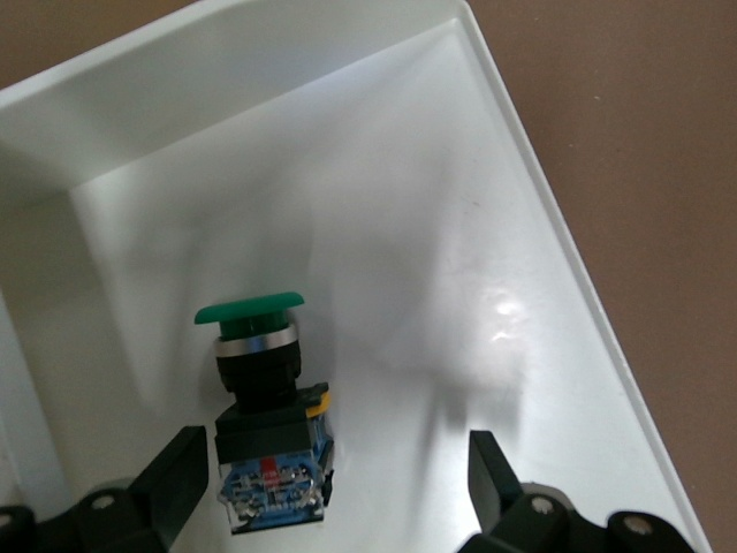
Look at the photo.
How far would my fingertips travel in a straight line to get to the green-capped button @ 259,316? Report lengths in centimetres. 5.6 centimeters
